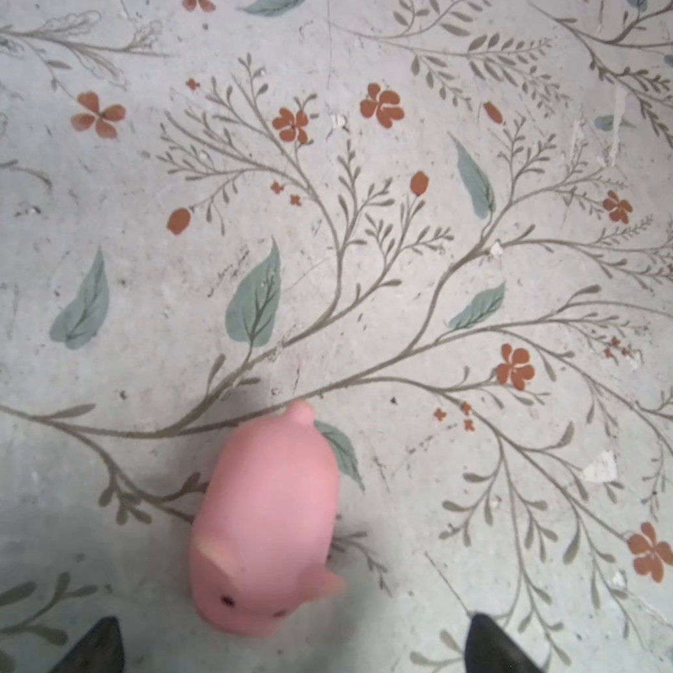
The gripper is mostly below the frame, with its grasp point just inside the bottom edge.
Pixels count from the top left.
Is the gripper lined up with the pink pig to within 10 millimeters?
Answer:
no
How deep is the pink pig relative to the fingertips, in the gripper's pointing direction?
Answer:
9 millimeters ahead.
